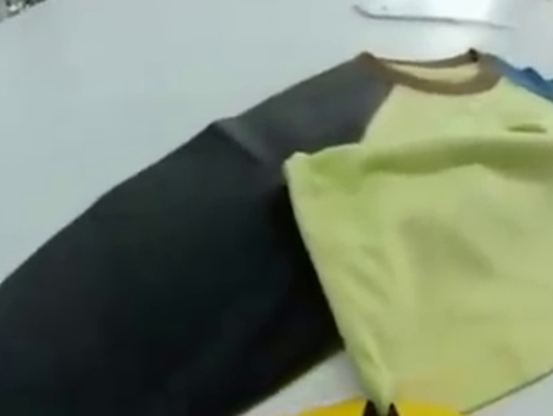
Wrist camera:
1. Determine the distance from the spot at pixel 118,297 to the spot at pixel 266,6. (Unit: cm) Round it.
38 cm.
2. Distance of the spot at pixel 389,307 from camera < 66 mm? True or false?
False.
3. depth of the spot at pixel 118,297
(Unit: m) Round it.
0.15 m.
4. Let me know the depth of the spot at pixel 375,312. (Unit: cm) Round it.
13 cm.
